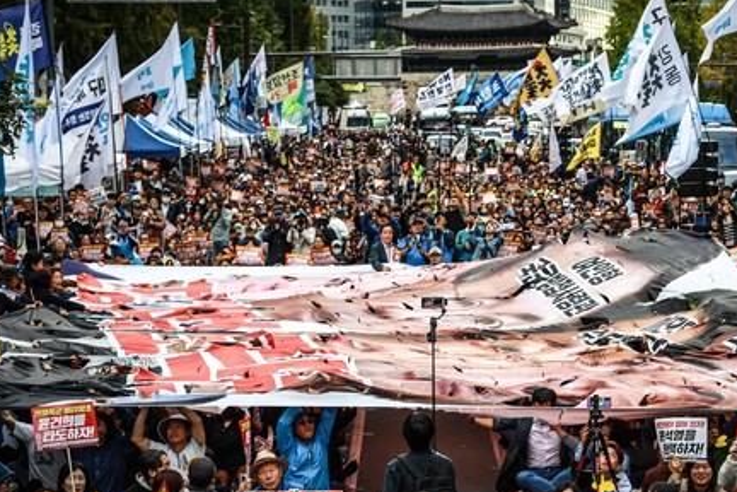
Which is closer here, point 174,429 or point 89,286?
point 174,429

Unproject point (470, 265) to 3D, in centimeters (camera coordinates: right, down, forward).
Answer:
(111, 21, 2140)

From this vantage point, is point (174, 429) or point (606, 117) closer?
point (174, 429)

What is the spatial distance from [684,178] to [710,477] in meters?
15.7

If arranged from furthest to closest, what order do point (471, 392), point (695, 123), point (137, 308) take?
point (695, 123) → point (137, 308) → point (471, 392)

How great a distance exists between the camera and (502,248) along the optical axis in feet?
86.6

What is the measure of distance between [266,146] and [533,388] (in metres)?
58.0

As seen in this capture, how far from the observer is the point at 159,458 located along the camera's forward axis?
41.0 ft

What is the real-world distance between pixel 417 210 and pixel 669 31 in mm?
6733

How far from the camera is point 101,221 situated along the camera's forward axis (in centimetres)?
3023

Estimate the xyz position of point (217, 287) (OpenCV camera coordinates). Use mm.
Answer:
(-1665, 461, 21687)

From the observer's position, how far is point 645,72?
2816 cm

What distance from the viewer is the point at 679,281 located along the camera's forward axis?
18819 millimetres

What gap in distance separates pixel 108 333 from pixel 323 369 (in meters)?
2.83

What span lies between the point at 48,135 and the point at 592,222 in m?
9.18

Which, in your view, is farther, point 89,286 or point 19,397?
point 89,286

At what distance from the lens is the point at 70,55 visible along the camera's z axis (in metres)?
52.0

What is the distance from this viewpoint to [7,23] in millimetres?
29133

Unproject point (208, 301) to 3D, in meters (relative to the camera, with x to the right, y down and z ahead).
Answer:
(-1.67, 0.58, 20.53)

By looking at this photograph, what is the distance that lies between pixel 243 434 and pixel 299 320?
4.81m

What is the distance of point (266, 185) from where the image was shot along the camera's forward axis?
50.7 m

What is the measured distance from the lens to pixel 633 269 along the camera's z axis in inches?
758

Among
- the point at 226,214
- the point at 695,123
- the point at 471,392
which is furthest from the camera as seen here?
the point at 226,214
